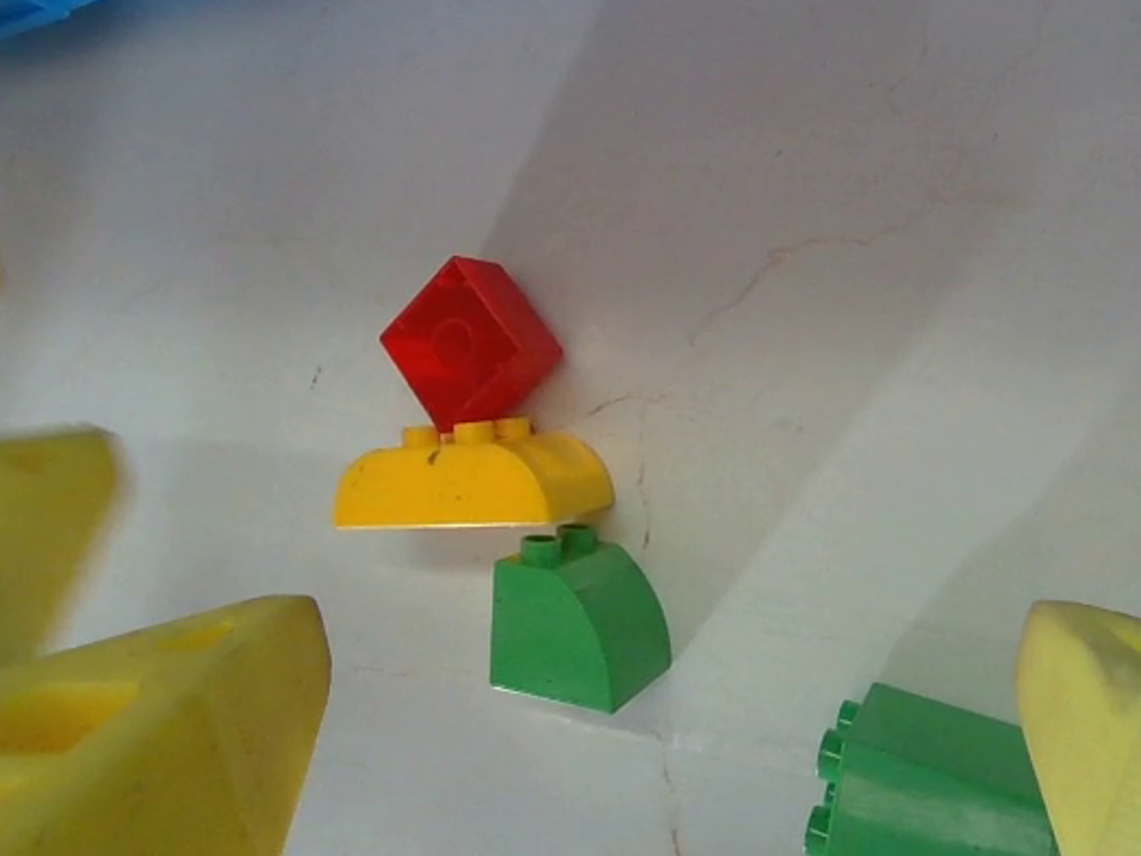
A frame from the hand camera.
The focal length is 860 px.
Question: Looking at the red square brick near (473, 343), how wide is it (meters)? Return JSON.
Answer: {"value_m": 0.037}

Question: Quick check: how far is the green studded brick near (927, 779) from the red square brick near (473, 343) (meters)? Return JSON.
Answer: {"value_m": 0.133}

